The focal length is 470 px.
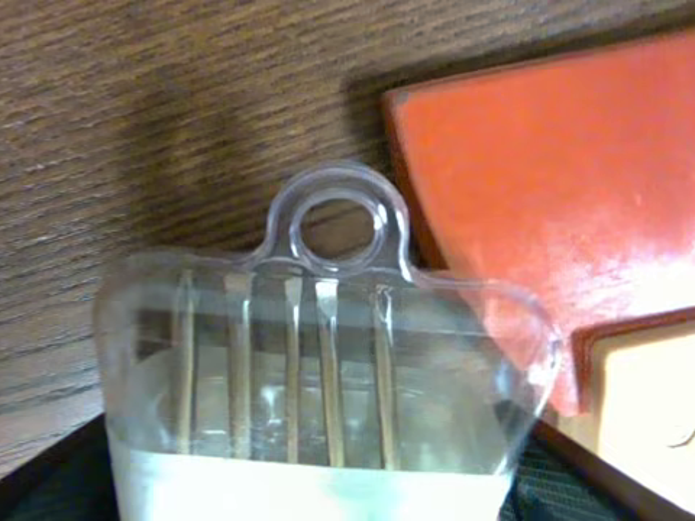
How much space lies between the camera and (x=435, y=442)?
2.72 inches

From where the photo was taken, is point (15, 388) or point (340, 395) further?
point (15, 388)

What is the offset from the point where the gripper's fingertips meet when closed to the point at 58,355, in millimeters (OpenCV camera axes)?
(-56, -13, 3)

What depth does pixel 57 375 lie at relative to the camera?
0.099 meters

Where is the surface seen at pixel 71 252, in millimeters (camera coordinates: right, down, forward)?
(-56, -2, 91)

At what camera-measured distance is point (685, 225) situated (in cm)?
9.1

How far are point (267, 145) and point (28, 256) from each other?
0.053m

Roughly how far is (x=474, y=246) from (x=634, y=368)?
0.040 metres

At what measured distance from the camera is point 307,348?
6.7 cm

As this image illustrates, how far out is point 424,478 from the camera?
0.068 metres

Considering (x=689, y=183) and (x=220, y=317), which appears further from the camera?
(x=689, y=183)

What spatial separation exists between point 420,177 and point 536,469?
0.170 ft

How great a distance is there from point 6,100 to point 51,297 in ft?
0.128

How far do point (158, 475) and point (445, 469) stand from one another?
0.041 m

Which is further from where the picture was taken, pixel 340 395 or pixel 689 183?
pixel 689 183

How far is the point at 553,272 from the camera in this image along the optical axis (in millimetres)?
89

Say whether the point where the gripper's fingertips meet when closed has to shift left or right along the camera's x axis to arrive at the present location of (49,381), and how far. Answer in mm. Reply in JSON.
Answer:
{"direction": "left", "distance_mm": 59}

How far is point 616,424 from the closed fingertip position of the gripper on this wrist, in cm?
6.1

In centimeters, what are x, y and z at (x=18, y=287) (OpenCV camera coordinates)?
(-6.8, 0.6, 9.2)

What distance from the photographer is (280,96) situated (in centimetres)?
8.6

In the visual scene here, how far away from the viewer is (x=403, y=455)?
2.67 inches

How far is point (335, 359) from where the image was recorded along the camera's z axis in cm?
6.8

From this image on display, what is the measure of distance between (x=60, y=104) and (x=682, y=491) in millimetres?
149

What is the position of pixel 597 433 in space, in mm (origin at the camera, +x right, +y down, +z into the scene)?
(50, 35, 97)
